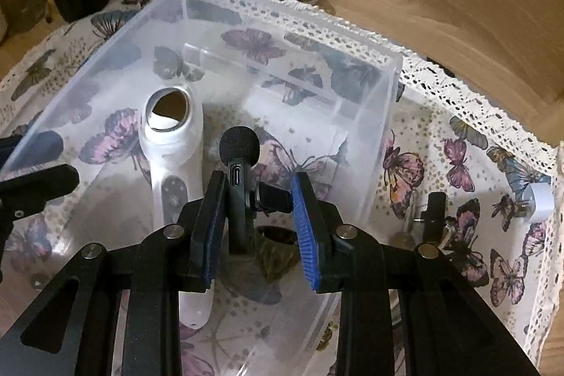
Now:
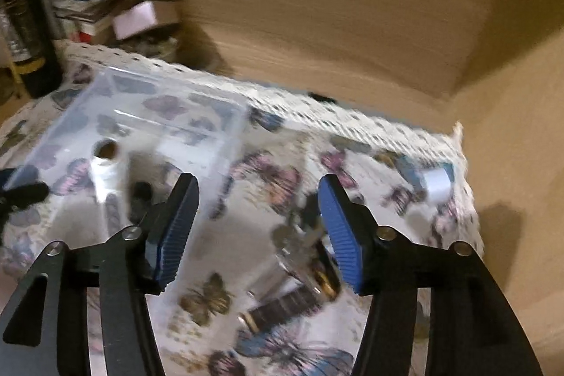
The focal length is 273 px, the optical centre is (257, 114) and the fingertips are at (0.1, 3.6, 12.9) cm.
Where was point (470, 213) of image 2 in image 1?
[559, 241]
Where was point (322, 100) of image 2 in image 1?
[446, 71]
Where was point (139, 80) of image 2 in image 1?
[217, 5]
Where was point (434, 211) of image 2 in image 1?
[527, 230]
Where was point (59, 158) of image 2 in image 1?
[96, 106]
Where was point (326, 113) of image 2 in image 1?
[450, 89]
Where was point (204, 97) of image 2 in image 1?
[307, 39]
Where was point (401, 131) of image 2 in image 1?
[515, 128]
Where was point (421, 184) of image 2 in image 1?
[524, 196]
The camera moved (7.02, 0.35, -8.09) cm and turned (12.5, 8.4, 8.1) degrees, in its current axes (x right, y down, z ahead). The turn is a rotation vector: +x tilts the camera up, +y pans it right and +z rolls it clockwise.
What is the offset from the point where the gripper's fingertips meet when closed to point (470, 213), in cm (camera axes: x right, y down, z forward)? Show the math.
In image 1: (559, 241)
Lens distortion: too large to triangulate
Depth: about 20.8 cm
Right of the camera: about 22.5 cm
Down from the camera: about 10.4 cm
Offset = (right, down, depth) - fingertips = (22.5, 10.4, 20.8) - (0.1, 3.6, 12.9) = (22.4, 6.8, 7.9) cm
Between the fingers? no
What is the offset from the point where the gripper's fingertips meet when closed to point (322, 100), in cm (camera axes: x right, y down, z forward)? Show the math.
In image 1: (446, 71)
Lens distortion: too large to triangulate
Depth: about 33.9 cm
Right of the camera = (x - centre x) * depth / focal length = (322 - 257) * 33.9 / 273 = 8.1 cm
Down from the camera = (y - centre y) * depth / focal length = (100 - 114) * 33.9 / 273 = -1.7 cm
Offset = (right, down, depth) - fingertips = (8.1, -1.7, 33.9) - (0.1, 3.6, 12.9) = (8.0, -5.3, 21.0) cm
Between the fingers? no
